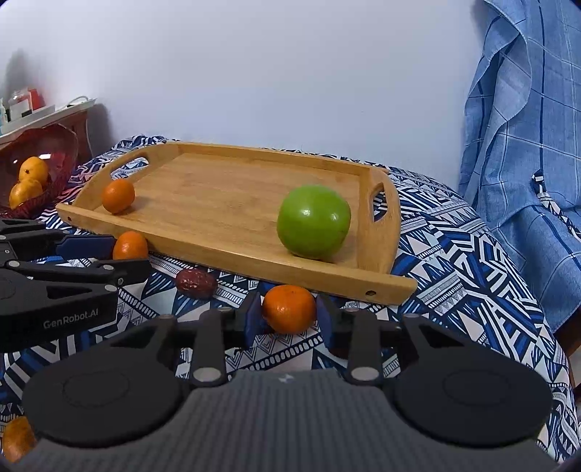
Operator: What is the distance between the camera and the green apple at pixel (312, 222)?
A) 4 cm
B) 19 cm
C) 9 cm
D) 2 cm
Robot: B) 19 cm
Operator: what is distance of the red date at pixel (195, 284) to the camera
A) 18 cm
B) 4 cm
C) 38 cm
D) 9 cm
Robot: A) 18 cm
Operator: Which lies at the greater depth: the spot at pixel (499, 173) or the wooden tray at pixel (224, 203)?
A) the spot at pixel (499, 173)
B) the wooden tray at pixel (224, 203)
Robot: A) the spot at pixel (499, 173)
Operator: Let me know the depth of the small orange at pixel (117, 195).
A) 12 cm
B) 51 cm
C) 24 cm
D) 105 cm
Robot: C) 24 cm
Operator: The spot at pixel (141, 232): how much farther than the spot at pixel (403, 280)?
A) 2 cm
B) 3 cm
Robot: B) 3 cm
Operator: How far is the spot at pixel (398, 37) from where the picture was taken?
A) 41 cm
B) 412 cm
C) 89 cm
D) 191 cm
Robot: A) 41 cm
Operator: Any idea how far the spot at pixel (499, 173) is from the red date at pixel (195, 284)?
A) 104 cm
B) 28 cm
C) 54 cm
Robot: C) 54 cm
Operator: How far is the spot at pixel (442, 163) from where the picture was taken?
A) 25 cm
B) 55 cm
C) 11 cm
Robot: B) 55 cm
